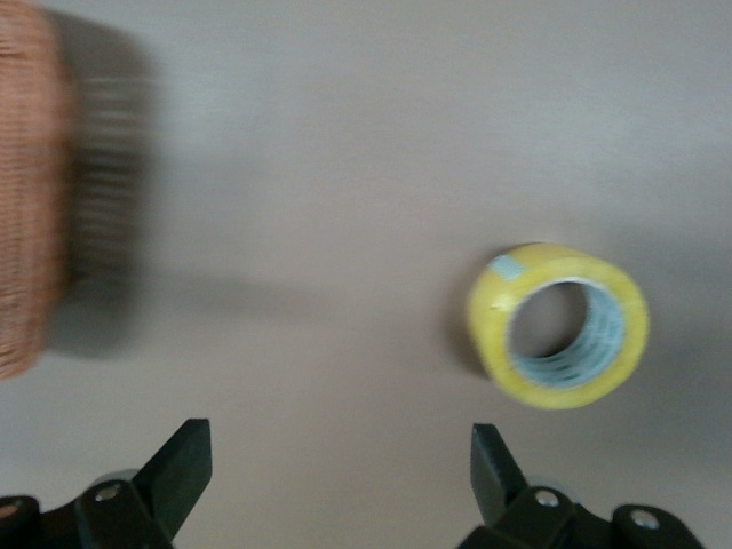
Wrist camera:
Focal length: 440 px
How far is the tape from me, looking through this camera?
About 29.6 cm
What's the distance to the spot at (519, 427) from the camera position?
About 36.4 cm
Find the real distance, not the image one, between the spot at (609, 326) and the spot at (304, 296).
About 22.0 cm
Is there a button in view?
No
